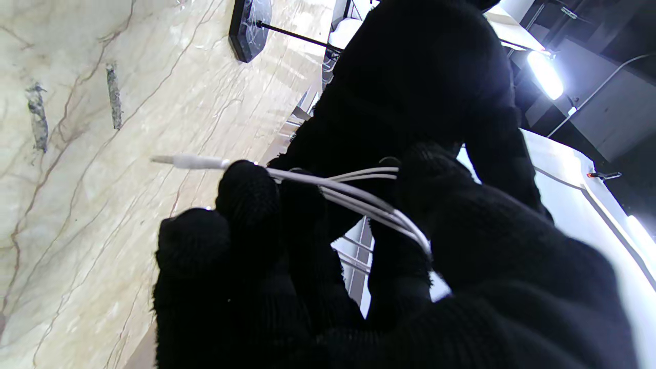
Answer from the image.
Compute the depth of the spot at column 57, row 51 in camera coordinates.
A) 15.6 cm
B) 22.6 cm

A

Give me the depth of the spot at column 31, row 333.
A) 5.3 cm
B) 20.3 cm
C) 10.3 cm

B

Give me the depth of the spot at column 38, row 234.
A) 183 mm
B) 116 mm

A

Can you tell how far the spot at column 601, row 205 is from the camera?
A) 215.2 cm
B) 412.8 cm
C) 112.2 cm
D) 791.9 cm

C

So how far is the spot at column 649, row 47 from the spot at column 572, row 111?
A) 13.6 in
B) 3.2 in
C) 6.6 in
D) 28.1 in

D

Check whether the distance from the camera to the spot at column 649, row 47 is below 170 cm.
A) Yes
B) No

B

